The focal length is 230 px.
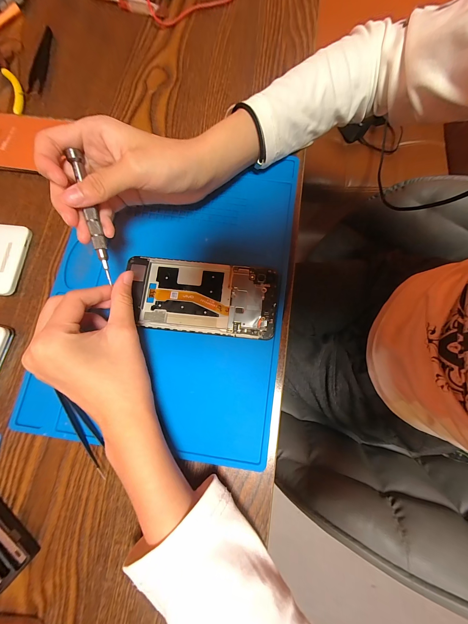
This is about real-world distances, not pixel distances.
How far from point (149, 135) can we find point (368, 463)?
22.54 inches

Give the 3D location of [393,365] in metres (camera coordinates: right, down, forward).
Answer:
(0.243, 0.082, 0.358)

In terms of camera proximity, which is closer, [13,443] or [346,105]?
[13,443]

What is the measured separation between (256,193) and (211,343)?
0.171m

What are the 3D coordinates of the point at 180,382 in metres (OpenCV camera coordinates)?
(-0.049, 0.064, 0.215)

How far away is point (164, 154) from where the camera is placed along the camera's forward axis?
0.178m

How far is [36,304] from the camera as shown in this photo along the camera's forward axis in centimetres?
23.5

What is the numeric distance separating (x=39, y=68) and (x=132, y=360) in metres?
0.406

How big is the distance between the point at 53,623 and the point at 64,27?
2.155 feet

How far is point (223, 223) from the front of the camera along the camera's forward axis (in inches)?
9.86

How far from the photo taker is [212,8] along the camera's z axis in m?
0.323

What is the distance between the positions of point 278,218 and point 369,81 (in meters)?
0.164

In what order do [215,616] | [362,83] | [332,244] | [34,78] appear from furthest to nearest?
1. [332,244]
2. [34,78]
3. [362,83]
4. [215,616]

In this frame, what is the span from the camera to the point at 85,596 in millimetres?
184

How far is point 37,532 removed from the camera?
0.193 metres

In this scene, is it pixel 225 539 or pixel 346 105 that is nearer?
pixel 225 539

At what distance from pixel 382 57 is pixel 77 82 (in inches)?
14.23

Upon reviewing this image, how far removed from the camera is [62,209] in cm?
17.6

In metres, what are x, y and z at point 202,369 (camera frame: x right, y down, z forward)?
(-0.030, 0.054, 0.220)

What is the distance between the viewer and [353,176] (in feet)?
2.108

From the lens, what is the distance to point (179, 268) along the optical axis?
0.774 feet

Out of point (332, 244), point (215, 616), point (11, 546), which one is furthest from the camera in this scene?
point (332, 244)
